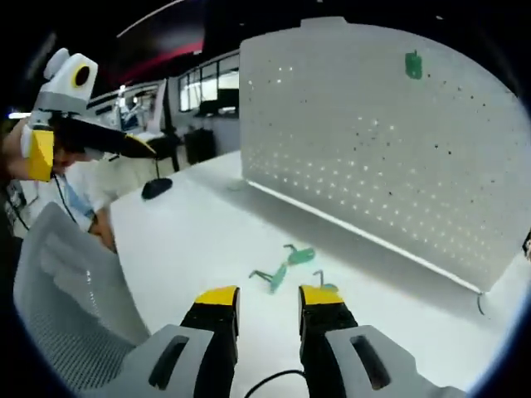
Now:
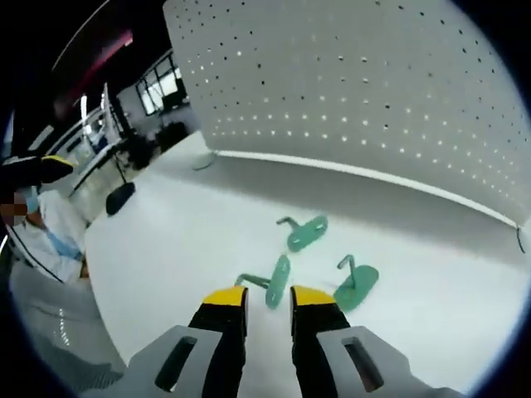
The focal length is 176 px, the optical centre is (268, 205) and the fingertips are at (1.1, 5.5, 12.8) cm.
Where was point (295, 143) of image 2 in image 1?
[308, 195]
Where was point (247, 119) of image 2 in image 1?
[280, 168]
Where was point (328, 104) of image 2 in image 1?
[338, 177]
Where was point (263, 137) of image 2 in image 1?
[287, 184]
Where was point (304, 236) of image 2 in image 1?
[299, 258]
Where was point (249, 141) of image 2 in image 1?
[276, 183]
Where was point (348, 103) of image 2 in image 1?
[352, 180]
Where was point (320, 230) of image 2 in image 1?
[310, 257]
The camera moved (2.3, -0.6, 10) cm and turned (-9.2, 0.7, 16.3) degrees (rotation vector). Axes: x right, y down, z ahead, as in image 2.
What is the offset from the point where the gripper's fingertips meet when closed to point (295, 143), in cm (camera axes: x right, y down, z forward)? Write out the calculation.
Same point in image 1: (308, 195)
Lens distortion: too large to triangulate
Depth ≈ 24.0 cm
Right of the camera ≈ 3.9 cm
Down from the camera ≈ -8.8 cm
Offset = (right, down, depth) - fingertips = (3.9, -8.8, 24.0) - (1.1, 5.5, 12.8) = (2.8, -14.3, 11.2) cm
Between the fingers? no
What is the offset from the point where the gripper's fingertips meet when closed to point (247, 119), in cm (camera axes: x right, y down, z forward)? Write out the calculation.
Same point in image 1: (280, 168)
Lens distortion: too large to triangulate
Depth ≈ 24.7 cm
Right of the camera ≈ -3.3 cm
Down from the camera ≈ -13.2 cm
Offset = (right, down, depth) - fingertips = (-3.3, -13.2, 24.7) - (1.1, 5.5, 12.8) = (-4.4, -18.7, 11.9) cm
Between the fingers? no
